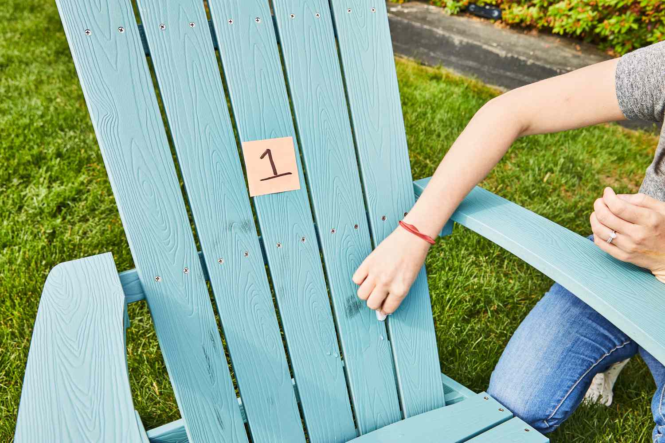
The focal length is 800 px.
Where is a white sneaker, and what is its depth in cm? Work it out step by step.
Pixel: (604, 384)
Opposite edges: (592, 402), (627, 359)
Size in pixels = sqrt((627 - 592)^2 + (402 - 359)^2) = 55 px
True size ≈ 10.4 cm
Distance from the camera = focal length * true size / size in pixels = 800 * 10.4 / 55 = 151.3 cm
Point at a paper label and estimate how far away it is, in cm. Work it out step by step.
Pixel: (271, 166)
Opposite edges: (263, 140), (279, 191)
Size in pixels = sqrt((279 - 263)^2 + (191 - 140)^2) = 53 px
True size ≈ 7.4 cm
Distance from the camera = focal length * true size / size in pixels = 800 * 7.4 / 53 = 111.7 cm
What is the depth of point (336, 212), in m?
1.16
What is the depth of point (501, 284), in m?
1.72
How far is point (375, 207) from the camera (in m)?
1.19
